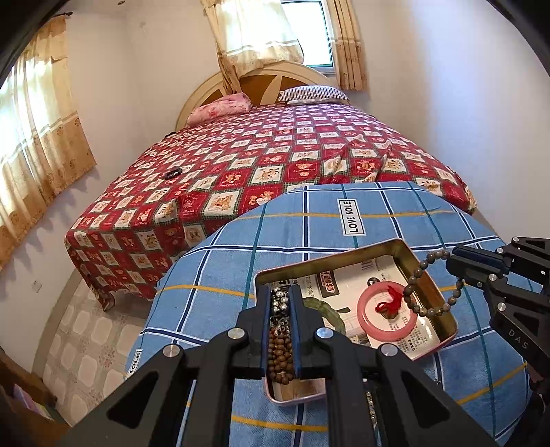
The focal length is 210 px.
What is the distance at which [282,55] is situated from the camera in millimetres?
1531

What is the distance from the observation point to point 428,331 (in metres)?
0.184

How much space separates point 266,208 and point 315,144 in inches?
17.15

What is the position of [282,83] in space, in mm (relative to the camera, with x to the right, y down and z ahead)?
(50, -1565, 1752)

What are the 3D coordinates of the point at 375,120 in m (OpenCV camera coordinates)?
(0.616, -0.730, 1.076)

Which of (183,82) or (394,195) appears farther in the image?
(183,82)

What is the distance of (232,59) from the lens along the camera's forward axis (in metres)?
1.539

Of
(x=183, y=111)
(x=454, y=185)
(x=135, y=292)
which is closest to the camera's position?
(x=454, y=185)

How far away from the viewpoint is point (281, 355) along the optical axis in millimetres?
186

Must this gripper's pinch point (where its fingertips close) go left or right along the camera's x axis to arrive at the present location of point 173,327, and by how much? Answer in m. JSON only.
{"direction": "left", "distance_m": 0.135}

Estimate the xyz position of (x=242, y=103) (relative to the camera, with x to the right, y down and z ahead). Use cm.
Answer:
(-31.7, -122.9, 165.8)

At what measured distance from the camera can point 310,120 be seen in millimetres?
1062

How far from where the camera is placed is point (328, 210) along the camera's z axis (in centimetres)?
36.7

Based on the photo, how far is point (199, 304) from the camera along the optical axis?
26.1cm

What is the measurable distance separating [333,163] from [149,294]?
875 mm

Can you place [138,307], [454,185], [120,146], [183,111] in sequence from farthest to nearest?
[183,111]
[120,146]
[138,307]
[454,185]

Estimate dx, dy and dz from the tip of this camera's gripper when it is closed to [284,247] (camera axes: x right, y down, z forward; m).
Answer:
(0.011, -0.019, 0.189)

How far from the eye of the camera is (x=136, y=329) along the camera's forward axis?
34.46 inches

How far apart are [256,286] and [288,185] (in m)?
0.314

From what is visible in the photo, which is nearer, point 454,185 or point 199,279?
point 199,279

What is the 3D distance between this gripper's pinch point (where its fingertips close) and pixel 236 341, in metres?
0.064

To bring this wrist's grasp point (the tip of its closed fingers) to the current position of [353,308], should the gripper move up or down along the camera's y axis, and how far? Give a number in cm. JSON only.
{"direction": "down", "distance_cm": 5.2}

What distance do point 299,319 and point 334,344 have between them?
2.1 cm

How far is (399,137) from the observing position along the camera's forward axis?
764 mm

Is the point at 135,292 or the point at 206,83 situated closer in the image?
the point at 135,292

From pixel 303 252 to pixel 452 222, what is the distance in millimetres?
287

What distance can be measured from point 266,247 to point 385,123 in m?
2.406
